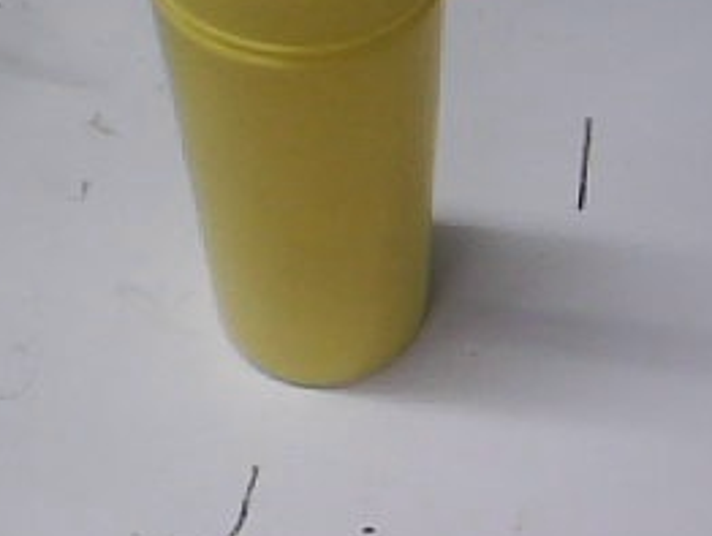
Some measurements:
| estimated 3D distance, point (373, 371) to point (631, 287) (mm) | 85 |
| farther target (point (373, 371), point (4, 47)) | point (4, 47) |
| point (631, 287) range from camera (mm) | 407 |
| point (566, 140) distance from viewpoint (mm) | 438 |
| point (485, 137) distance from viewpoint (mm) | 439 |
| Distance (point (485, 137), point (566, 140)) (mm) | 27 |
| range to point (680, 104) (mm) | 445 |
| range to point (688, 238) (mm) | 416 |
